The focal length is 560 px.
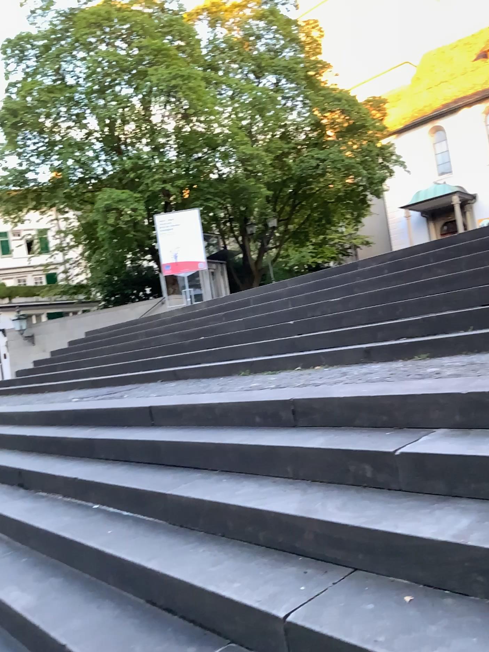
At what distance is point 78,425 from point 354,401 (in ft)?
8.29

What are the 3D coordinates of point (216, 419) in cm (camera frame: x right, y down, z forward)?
(-16, 54, 318)

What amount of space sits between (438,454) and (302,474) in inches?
24.8

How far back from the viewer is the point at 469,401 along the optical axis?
2087mm

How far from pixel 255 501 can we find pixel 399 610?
78 cm

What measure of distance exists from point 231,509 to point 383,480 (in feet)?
1.96

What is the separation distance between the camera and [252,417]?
9.71 feet

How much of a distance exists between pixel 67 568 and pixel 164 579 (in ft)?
2.66

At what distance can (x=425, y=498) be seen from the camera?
5.96ft

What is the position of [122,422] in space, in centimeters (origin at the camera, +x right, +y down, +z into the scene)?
(-86, 68, 391)

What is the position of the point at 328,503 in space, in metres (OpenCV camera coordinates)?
(0.29, 0.61, 1.91)

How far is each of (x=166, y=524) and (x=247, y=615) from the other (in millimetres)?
917

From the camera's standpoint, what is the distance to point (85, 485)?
327 cm

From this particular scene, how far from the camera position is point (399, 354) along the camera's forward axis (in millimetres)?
3845

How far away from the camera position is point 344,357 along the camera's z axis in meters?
4.45

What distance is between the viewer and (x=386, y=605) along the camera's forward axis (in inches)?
58.8

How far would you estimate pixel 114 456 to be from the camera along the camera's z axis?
3.48 m

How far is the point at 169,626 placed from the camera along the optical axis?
1875 millimetres
